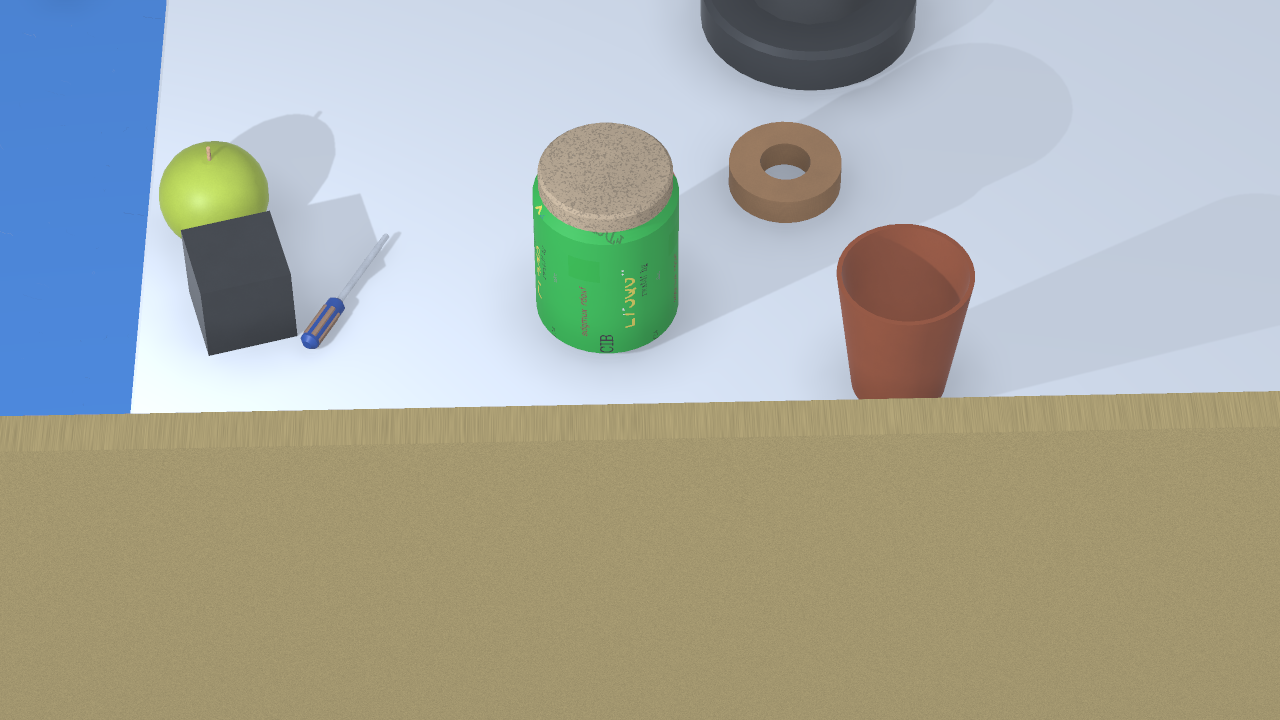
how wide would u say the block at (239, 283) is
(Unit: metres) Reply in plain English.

I'd put it at 0.06 meters.

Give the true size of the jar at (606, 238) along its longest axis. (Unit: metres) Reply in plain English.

It measures roughly 0.14 meters.

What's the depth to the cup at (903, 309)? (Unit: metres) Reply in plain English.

I'd say 2.30 meters.

